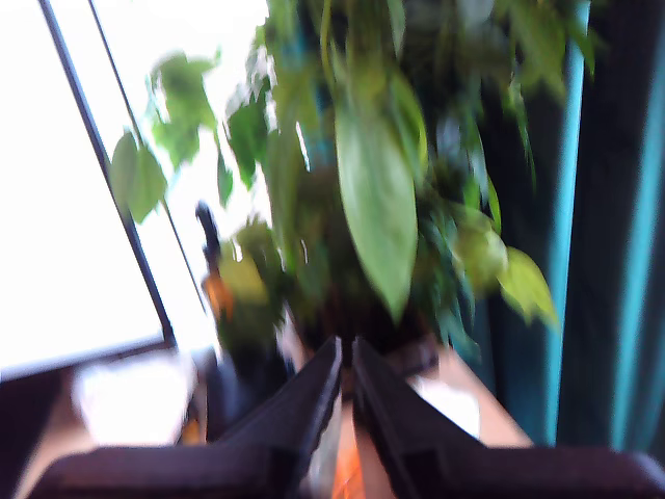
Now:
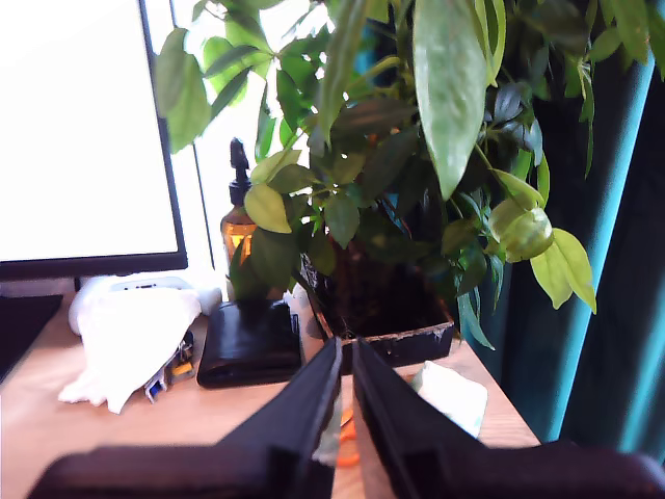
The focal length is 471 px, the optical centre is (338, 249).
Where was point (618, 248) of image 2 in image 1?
[581, 228]
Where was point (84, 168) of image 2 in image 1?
[60, 273]
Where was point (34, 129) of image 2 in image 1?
[4, 246]
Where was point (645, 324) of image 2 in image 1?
[618, 294]
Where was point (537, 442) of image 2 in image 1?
[531, 443]
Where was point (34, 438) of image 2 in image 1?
out of view
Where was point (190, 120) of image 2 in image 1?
[152, 203]
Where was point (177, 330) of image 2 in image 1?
[176, 398]
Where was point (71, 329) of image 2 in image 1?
[76, 415]
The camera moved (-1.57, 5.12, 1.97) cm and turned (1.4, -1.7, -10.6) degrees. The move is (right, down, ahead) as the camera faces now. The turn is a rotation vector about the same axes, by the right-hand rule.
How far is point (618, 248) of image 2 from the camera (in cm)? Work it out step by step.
Same point in image 1: (581, 228)
Lens distortion: small
Corrected for the turn = (581, 228) rotated by (-1.4, 1.7, 10.6) degrees = (598, 286)
Shift in y = 286 - 248 = 38 px
Pixels from centre = 286 - 249 = 37 px
Depth = (focal length × move down - pixels from centre × move ahead) / shift = (471 × 5.12 - 37 × 1.97) / 38 = (2411.52 - 72.89) / 38 = 2338.63 / 38 = 61.5 cm
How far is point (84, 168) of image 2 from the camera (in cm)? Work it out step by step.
Same point in image 1: (60, 273)
Lens distortion: small
Corrected for the turn = (60, 273) rotated by (-1.4, 1.7, 10.6) degrees = (78, 235)
Shift in y = 235 - 168 = 67 px
Pixels from centre = 235 - 249 = -14 px
Depth = (focal length × move down - pixels from centre × move ahead) / shift = (471 × 5.12 - (-14) × 1.97) / 67 = (2411.52 - (-27.58)) / 67 = 2439.1 / 67 = 36.4 cm
